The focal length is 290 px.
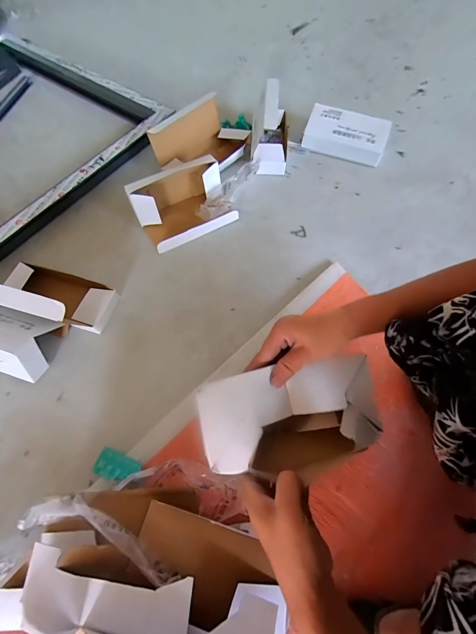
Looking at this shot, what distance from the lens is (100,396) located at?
1.826 feet

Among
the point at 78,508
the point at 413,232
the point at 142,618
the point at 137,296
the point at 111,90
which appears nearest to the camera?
the point at 142,618

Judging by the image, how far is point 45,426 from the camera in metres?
0.526

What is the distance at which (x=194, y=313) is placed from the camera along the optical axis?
630mm

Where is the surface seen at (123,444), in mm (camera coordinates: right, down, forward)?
(-204, 224, 513)

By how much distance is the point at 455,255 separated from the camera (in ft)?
2.321

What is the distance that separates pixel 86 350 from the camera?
586mm

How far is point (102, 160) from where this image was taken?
738mm

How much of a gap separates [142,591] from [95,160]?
2.820ft

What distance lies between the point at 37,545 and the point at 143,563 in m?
0.147

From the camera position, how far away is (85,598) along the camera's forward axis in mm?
340

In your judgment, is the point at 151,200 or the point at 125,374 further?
the point at 151,200

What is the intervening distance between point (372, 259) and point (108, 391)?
0.651 meters

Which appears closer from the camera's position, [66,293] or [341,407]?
[341,407]

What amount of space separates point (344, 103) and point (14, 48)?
3.736 feet

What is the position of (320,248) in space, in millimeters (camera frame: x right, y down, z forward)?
(204, -171, 721)

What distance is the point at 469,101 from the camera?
0.926m

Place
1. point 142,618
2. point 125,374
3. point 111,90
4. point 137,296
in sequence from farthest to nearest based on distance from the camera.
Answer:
point 111,90, point 137,296, point 125,374, point 142,618

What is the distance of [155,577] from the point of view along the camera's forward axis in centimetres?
33.5

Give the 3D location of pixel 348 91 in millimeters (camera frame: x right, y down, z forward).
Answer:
(400, -815, 1045)

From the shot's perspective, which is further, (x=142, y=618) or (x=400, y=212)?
(x=400, y=212)

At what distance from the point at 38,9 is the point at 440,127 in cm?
160.8

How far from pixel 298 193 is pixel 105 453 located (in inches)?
29.39
